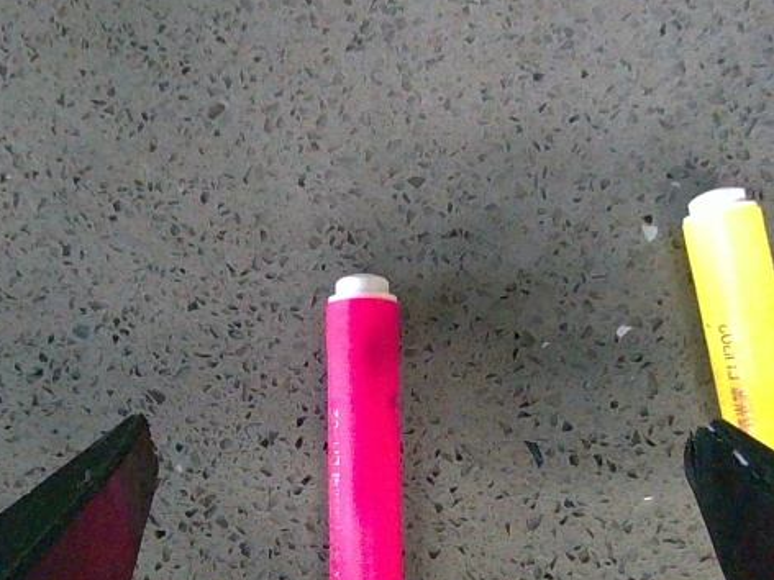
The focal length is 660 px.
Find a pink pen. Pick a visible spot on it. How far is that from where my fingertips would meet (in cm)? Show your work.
Where the fingertips would meet: at (408, 437), depth ≈ 10.0 cm
Pink pen: at (364, 467), depth ≈ 13.0 cm
Ahead = object depth - fingertip depth = 13.0 - 10.0 = 3.0 cm
Right of the fingertips ≈ -0.6 cm
Down from the fingertips ≈ 1.3 cm
Distance = sqrt(ahead^2 + right^2 + down^2) = sqrt(3.0^2 + (-0.6)^2 + 1.3^2) = 3.3 cm
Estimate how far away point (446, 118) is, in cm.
15.0
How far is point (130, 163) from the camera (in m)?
0.15
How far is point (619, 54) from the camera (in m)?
0.15
